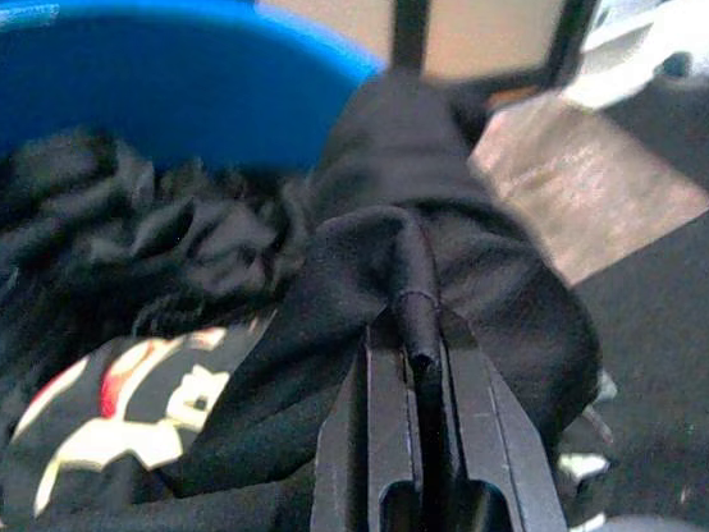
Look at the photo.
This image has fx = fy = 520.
Relative to the camera, is the point at (274,464) farther off than the point at (492,65)? (yes/no)
no
Estimate depth: the point at (306,41).
about 24.4 cm
Okay, the point at (68,452) versus the point at (425,524): which one's closer to the camera?
the point at (425,524)
Say the depth of the point at (617,86).
about 99.1 cm
